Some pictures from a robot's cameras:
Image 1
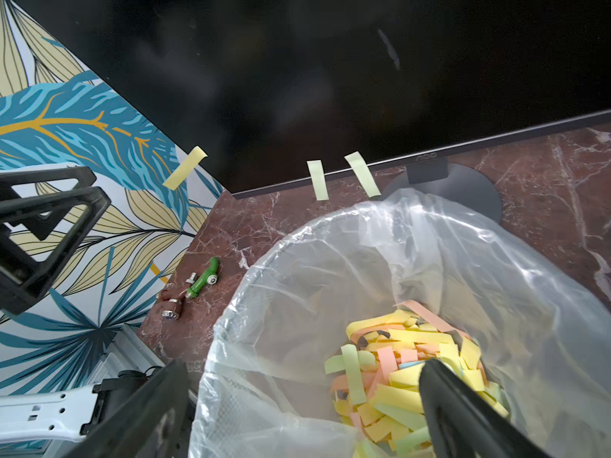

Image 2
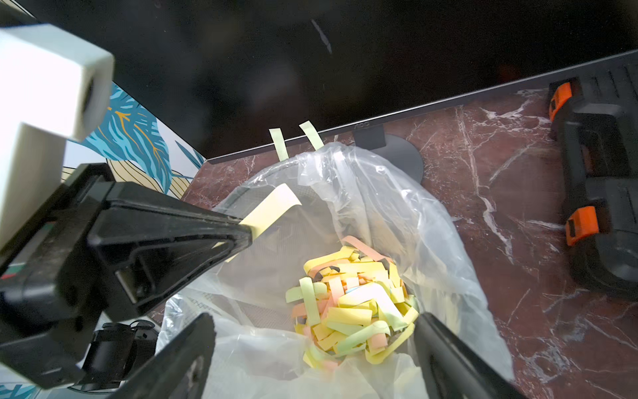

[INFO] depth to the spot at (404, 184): 17 cm
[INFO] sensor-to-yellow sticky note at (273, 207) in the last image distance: 15 cm
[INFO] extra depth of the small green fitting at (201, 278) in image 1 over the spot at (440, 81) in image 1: 38 cm
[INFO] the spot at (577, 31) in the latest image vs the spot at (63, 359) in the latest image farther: the spot at (577, 31) in the latest image
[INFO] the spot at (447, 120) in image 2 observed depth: 51 cm
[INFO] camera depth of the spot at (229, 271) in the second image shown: 24 cm
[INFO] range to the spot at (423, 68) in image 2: 26 cm
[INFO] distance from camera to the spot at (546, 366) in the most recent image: 28 cm
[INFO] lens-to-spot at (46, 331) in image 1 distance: 56 cm
